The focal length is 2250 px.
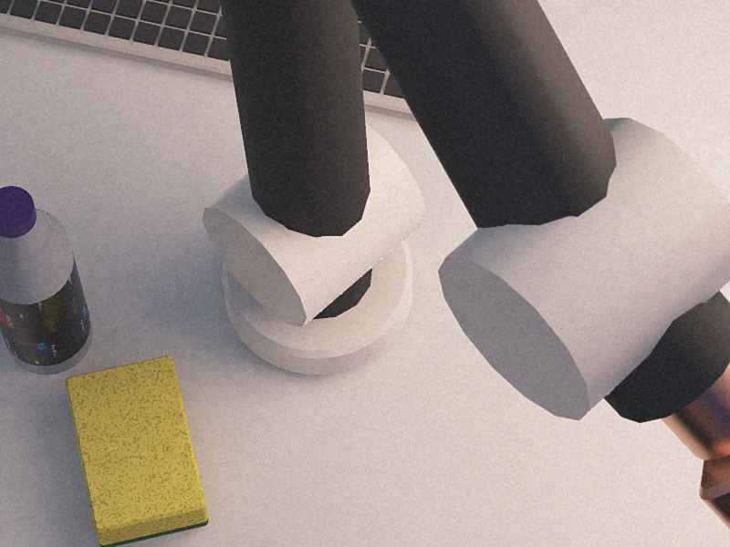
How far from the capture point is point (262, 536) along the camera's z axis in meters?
1.499

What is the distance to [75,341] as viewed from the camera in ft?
5.014

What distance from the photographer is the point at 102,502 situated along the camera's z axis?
147.3cm

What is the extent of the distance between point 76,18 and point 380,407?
0.379 metres

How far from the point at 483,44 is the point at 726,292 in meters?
0.604

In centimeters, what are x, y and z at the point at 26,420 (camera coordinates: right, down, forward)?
(-23.1, 10.1, 153.7)

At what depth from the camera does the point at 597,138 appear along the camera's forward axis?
104.5cm

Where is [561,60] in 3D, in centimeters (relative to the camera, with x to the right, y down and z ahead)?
(9.1, -9.9, 104.4)

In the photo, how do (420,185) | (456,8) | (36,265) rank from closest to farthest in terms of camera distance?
(456,8)
(36,265)
(420,185)

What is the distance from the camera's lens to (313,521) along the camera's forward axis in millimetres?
1504

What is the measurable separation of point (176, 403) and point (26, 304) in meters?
0.125

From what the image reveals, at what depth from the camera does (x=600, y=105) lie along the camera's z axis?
1647mm

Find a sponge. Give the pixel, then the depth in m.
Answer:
[136, 451], 1.489 m

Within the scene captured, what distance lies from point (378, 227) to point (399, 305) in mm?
103

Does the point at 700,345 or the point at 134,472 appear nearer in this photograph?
the point at 700,345

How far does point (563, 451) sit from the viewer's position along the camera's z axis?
1.525 metres

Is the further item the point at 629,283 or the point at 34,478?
the point at 34,478

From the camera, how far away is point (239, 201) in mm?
1437
